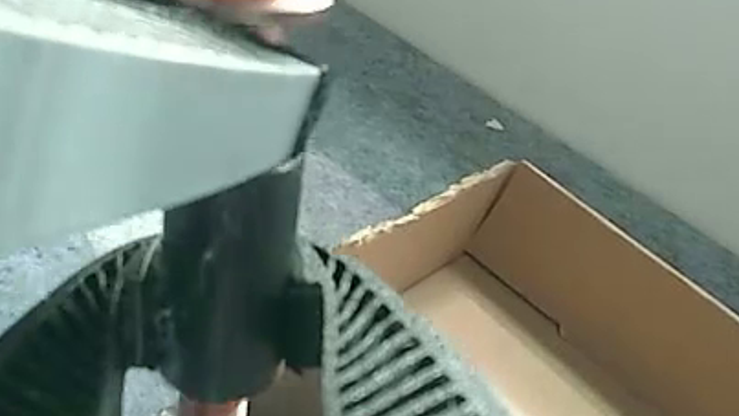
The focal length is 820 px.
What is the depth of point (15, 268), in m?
0.273
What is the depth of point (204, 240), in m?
0.108
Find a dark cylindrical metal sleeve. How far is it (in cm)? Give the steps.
Pixel: (230, 244)
Edges: (164, 274), (286, 281)
Span in pixels = √((286 − 164)² + (281 − 274)²) = 122 px
Real span ≈ 1.7 cm
Depth = focal length × real span / span in pixels = 820 × 1.7 / 122 = 11.4 cm
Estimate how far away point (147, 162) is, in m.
0.078
